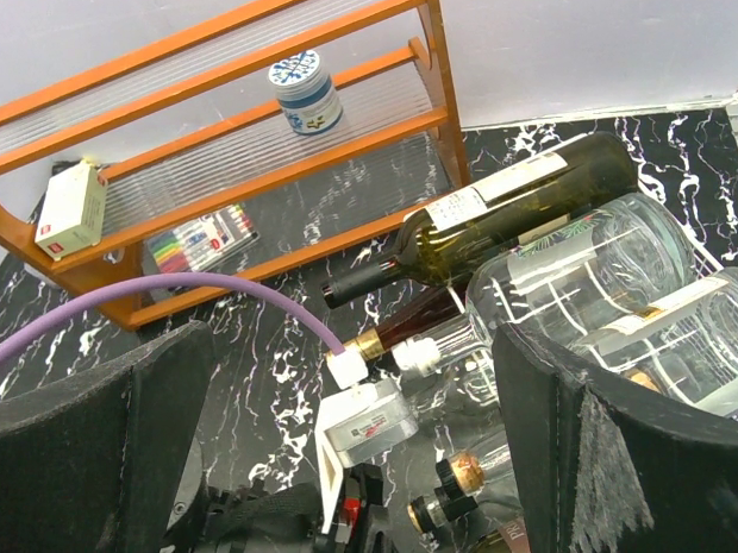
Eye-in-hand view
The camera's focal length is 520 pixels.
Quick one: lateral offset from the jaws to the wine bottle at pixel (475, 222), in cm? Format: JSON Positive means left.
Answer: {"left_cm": -9.1}
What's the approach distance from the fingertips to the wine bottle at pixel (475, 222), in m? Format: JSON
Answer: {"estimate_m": 0.228}
